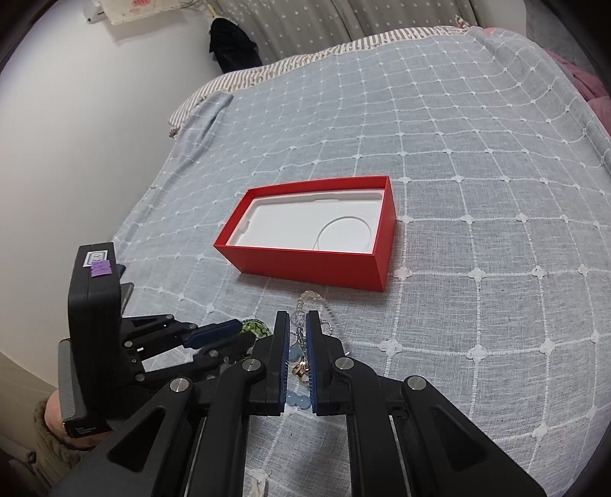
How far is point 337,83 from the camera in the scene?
1.887 ft

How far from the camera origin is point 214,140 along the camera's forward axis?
0.788 meters

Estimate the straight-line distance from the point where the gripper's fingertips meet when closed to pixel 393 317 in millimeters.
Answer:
100

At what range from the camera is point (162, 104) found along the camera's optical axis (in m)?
1.430

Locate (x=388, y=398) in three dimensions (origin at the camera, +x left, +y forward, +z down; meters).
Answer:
(-0.029, 0.062, 0.046)

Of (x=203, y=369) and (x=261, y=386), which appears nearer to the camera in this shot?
(x=261, y=386)

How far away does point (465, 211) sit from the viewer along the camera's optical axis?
0.212 meters

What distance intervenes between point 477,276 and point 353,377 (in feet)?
0.576

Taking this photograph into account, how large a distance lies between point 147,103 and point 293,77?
1481 mm

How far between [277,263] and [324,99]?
59.2cm

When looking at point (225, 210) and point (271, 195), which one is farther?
point (225, 210)

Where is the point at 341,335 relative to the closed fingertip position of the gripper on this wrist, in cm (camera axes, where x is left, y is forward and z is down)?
(-3.7, 6.8, 3.2)

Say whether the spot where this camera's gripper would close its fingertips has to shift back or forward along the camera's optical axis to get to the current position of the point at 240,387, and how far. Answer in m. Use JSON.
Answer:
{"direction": "back", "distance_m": 0.063}

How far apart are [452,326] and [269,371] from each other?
6.26 inches

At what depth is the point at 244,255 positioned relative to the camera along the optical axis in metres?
0.247

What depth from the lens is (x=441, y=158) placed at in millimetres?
275

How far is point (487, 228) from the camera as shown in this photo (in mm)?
188

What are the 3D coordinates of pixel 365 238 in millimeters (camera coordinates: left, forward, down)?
(-61, 207, -18)

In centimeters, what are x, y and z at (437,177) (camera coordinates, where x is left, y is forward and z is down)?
(-18.3, 25.8, -10.6)

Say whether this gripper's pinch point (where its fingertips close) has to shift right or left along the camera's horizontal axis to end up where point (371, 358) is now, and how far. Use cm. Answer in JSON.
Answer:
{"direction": "right", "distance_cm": 5.8}

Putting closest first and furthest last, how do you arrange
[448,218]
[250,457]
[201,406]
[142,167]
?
[201,406] < [250,457] < [448,218] < [142,167]

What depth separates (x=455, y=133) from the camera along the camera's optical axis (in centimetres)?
29.7

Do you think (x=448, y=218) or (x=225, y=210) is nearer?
(x=448, y=218)

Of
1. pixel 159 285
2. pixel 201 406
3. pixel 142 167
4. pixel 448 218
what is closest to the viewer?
pixel 201 406

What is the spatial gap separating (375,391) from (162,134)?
210.7 centimetres

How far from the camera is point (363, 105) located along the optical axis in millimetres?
476

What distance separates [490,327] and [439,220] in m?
0.130
